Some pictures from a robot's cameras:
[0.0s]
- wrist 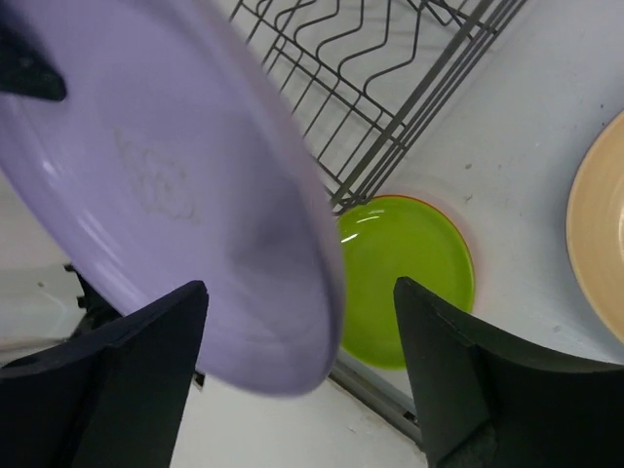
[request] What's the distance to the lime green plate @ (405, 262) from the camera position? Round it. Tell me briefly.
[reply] Roughly 34 cm from the viewpoint.
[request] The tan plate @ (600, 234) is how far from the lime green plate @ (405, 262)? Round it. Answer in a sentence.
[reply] It comes to 14 cm.
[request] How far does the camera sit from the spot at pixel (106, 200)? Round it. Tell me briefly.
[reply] 20 cm or so.
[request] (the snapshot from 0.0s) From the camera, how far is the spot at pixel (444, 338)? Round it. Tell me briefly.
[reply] Somewhere near 9 cm.
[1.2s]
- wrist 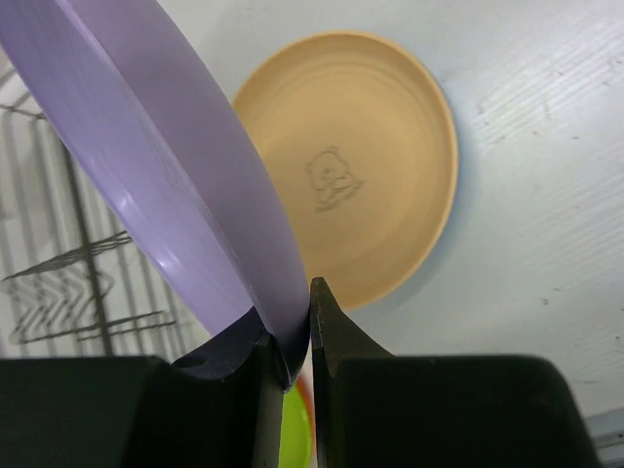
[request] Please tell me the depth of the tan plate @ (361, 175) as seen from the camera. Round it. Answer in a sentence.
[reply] That's 28 cm.
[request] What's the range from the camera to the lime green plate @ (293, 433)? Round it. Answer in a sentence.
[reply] The depth is 34 cm.
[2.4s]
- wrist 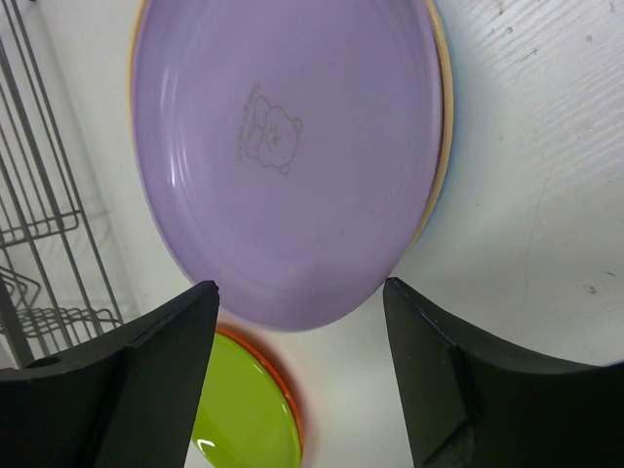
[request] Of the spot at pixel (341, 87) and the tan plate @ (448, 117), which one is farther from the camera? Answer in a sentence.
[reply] That's the spot at pixel (341, 87).
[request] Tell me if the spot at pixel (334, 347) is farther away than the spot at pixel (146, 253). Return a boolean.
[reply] False
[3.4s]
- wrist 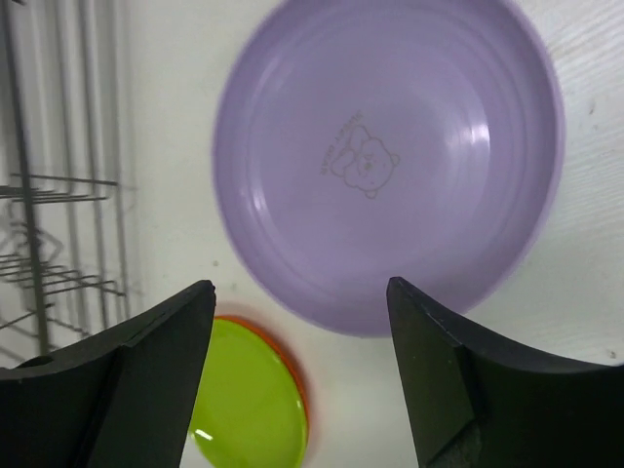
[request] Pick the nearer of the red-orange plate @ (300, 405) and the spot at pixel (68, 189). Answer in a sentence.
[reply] That's the red-orange plate @ (300, 405).
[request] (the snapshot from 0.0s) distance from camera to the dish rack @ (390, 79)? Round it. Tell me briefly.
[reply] Roughly 37 cm.
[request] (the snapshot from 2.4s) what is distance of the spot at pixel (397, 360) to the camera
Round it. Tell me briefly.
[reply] Somewhere near 13 cm.
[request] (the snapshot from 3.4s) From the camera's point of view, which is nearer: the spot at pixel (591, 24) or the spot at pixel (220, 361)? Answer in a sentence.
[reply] The closer one is the spot at pixel (591, 24).
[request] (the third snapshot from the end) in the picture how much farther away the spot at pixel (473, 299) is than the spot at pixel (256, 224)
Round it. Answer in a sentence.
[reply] The spot at pixel (473, 299) sits 18 cm further back.
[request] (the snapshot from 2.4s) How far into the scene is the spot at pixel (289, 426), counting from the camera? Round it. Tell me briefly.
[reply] Depth: 29 cm.
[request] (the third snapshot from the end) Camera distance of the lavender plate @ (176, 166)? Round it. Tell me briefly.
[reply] Around 7 cm.
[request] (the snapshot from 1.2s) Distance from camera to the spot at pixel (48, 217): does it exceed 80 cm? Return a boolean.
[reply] False
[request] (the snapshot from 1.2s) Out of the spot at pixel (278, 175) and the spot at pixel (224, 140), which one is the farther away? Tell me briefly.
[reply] The spot at pixel (278, 175), by depth.
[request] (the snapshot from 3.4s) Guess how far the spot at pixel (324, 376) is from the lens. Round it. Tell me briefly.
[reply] About 31 cm.
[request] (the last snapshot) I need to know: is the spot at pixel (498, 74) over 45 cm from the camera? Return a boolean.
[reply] False
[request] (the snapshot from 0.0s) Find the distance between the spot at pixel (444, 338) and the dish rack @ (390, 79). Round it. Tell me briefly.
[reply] Approximately 33 cm.
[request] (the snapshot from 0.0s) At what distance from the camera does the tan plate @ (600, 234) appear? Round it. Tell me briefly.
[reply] Roughly 25 cm from the viewpoint.
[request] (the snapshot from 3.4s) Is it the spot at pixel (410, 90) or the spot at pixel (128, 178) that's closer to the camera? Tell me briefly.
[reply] The spot at pixel (410, 90).
